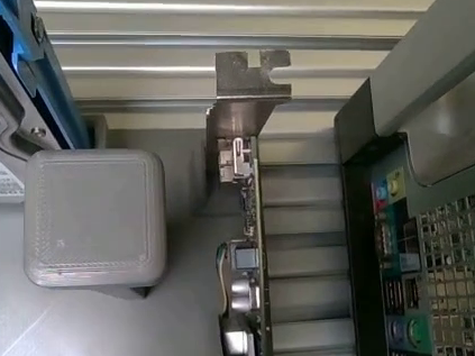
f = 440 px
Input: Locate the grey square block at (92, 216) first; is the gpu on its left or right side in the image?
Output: right
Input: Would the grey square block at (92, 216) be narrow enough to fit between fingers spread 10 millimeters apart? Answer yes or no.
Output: No
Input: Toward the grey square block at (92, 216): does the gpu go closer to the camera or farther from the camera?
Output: closer
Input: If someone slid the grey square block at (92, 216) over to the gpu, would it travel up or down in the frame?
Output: down
